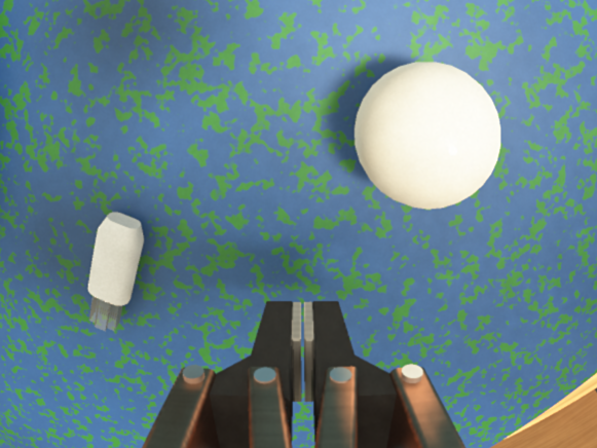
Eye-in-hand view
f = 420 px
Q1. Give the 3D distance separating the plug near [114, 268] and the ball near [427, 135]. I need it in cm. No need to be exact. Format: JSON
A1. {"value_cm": 12}

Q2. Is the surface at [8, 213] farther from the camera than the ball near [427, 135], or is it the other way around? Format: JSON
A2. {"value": "surface at [8, 213]"}

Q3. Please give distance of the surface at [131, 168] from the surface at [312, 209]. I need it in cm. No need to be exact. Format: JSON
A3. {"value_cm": 7}

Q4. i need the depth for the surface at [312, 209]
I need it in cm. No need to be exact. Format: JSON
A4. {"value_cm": 15}

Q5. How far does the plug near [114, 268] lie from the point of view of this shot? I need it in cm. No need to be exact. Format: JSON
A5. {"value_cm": 14}

